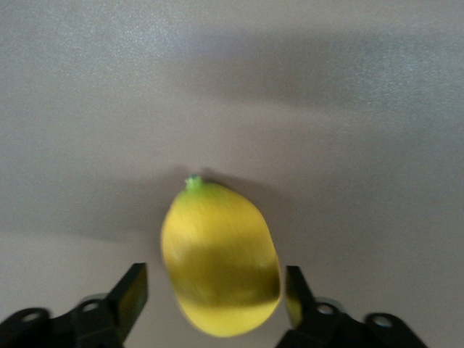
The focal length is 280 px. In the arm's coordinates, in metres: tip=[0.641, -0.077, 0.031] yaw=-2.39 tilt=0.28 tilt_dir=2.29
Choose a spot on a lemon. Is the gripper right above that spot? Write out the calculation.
Lemon: pixel (220, 257)
Where the gripper would land: (216, 283)
Gap right in the image: about 0.003 m
Gap up in the image: about 0.028 m
Image right, in the arm's axes = (cos(yaw), sin(yaw)) = (cos(-2.39), sin(-2.39)) = (-0.731, -0.683)
Image up, in the arm's axes = (-sin(yaw), cos(yaw)) = (0.683, -0.731)
Move = gap right * image right + gap up * image up = 0.003 * (-0.731, -0.683) + 0.028 * (0.683, -0.731) = (0.017, -0.023) m
New position = tip + move = (0.641, -0.077) + (0.017, -0.023) = (0.658, -0.100) m
Length of the move = sqrt(0.017^2 + (-0.023)^2) = 0.029 m
Lined up (within 0.02 m)? 0.029 >= 0.02, so no
